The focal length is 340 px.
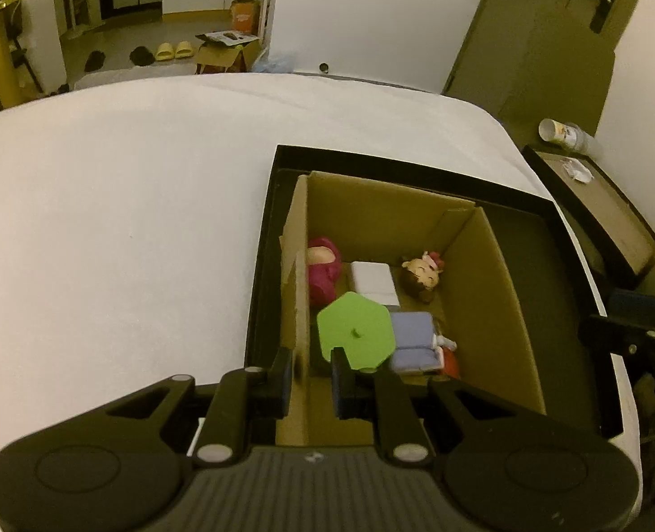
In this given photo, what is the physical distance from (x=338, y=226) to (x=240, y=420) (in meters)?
0.220

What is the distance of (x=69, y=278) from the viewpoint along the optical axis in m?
0.253

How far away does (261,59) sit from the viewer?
1.210 metres

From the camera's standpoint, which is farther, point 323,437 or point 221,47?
point 221,47

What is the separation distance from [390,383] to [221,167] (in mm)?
348

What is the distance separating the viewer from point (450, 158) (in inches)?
18.53

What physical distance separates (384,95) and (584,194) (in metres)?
0.512

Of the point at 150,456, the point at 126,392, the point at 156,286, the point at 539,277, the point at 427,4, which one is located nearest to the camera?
the point at 150,456

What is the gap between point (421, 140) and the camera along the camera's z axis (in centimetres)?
48.3

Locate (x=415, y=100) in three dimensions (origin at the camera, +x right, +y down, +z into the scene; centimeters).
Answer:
(16.8, -31.2, 56.2)

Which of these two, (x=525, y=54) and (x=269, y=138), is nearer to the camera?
(x=269, y=138)

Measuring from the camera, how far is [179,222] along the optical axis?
12.36 inches

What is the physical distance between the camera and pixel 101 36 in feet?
5.402

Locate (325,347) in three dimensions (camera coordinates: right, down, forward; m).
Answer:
(-0.001, 0.052, 0.210)

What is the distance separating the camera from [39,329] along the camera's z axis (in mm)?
218

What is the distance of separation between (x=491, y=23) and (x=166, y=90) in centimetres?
143.8

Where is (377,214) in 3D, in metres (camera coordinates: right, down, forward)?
(0.041, -0.042, 0.269)

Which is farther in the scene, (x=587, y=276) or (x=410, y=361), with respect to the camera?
(x=587, y=276)

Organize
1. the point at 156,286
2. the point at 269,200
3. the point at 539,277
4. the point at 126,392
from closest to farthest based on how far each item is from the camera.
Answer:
the point at 126,392
the point at 156,286
the point at 269,200
the point at 539,277

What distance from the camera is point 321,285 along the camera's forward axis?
0.245 meters

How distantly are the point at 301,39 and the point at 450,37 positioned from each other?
73.2 centimetres

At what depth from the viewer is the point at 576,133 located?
0.658 meters

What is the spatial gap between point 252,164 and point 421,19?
1.427 m
